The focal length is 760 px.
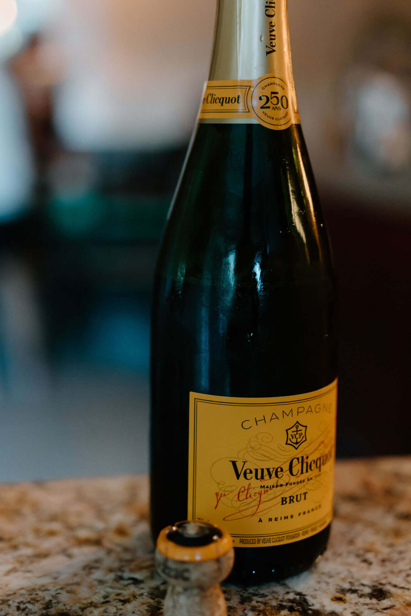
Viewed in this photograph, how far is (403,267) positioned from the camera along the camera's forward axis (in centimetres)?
178

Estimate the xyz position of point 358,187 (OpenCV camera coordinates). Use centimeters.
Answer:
(47, -37, 233)

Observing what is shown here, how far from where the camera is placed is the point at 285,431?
0.45m

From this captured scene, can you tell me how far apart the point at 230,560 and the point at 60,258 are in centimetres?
297

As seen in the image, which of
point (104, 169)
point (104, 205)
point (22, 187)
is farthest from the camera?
point (104, 169)

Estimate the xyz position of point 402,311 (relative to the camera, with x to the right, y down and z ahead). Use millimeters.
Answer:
(443, 7, 1715)

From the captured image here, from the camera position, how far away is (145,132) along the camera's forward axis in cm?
450

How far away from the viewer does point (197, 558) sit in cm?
38

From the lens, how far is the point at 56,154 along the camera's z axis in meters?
4.40

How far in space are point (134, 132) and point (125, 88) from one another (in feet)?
0.86

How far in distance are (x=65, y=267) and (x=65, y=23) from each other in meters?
1.77

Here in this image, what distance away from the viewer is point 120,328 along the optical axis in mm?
3234

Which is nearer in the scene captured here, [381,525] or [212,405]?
[212,405]

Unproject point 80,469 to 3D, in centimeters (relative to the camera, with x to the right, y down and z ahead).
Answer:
(-33, 43, 203)

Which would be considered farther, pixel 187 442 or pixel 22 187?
pixel 22 187

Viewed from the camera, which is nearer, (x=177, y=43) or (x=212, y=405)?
(x=212, y=405)

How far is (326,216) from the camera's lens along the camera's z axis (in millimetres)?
2462

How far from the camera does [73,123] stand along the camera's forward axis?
14.5 feet

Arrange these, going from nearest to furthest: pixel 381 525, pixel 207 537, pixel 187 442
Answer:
pixel 207 537, pixel 187 442, pixel 381 525

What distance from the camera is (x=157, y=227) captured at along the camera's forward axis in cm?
304

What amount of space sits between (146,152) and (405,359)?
289 centimetres

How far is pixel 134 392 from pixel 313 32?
2.64m

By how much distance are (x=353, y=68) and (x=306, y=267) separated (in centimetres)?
399
